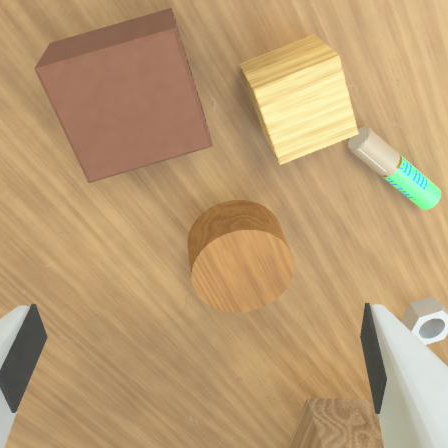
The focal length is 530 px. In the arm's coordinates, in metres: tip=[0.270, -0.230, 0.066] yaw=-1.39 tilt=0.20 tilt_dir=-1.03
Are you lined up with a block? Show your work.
Block: at (125, 95)
Going straight down, the gripper lands at: (178, 149)
Gap right in the image ≈ -0.014 m
Gap up in the image ≈ 0.031 m
Image right, in the arm's axes = (cos(yaw), sin(yaw)) = (cos(-1.39), sin(-1.39)) = (0.180, -0.984)
Image up, in the arm's axes = (-sin(yaw), cos(yaw)) = (0.984, 0.180)
Move = gap right · image right + gap up · image up = -0.014 · (0.180, -0.984) + 0.031 · (0.984, 0.180) = (0.028, 0.019) m
New position = tip + move = (0.270, -0.230) + (0.028, 0.019) = (0.298, -0.211) m
Length of the move = √(0.028² + 0.019²) = 0.034 m
Lined up (within 0.02 m)? 0.034 ≥ 0.02, so no
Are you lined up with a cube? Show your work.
Cube: at (300, 98)
Going straight down, the gripper lands at: (178, 149)
Gap right in the image ≈ 0.037 m
Gap up in the image ≈ 0.025 m
Image right, in the arm's axes = (cos(yaw), sin(yaw)) = (cos(-1.39), sin(-1.39)) = (0.180, -0.984)
Image up, in the arm's axes = (-sin(yaw), cos(yaw)) = (0.984, 0.180)
Move = gap right · image right + gap up · image up = 0.037 · (0.180, -0.984) + 0.025 · (0.984, 0.180) = (0.031, -0.032) m
New position = tip + move = (0.270, -0.230) + (0.031, -0.032) = (0.301, -0.262) m
Length of the move = √(0.031² + (-0.032)²) = 0.045 m
Lined up (within 0.02 m)? 0.045 ≥ 0.02, so no
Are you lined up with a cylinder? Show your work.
Cylinder: at (239, 256)
Going straight down, the gripper lands at: (178, 149)
Gap right in the image ≈ 0.018 m
Gap up in the image ≈ -0.035 m
Image right, in the arm's axes = (cos(yaw), sin(yaw)) = (cos(-1.39), sin(-1.39)) = (0.180, -0.984)
Image up, in the arm's axes = (-sin(yaw), cos(yaw)) = (0.984, 0.180)
Move = gap right · image right + gap up · image up = 0.018 · (0.180, -0.984) + (-0.035) · (0.984, 0.180) = (-0.031, -0.024) m
New position = tip + move = (0.270, -0.230) + (-0.031, -0.024) = (0.239, -0.254) m
Length of the move = √((-0.031)² + (-0.024)²) = 0.039 m
Lined up (within 0.02 m)? 0.039 ≥ 0.02, so no
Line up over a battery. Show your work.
Battery: at (394, 168)
Going straight down, the gripper lands at: (178, 149)
Gap right in the image ≈ 0.077 m
Gap up in the image ≈ -0.011 m
Image right, in the arm's axes = (cos(yaw), sin(yaw)) = (cos(-1.39), sin(-1.39)) = (0.180, -0.984)
Image up, in the arm's axes = (-sin(yaw), cos(yaw)) = (0.984, 0.180)
Move = gap right · image right + gap up · image up = 0.077 · (0.180, -0.984) + (-0.011) · (0.984, 0.180) = (0.003, -0.078) m
New position = tip + move = (0.270, -0.230) + (0.003, -0.078) = (0.273, -0.308) m
Length of the move = √(0.003² + (-0.078)²) = 0.078 m
Lined up before moving (within 0.02 m)? 0.078 ≥ 0.02, so no
